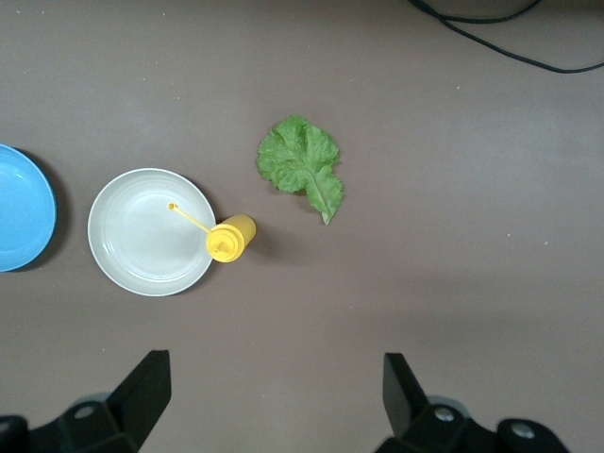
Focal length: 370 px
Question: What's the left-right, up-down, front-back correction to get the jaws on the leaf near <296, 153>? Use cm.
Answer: Go 0.3 centimetres right, 12.7 centimetres up and 41.3 centimetres forward.

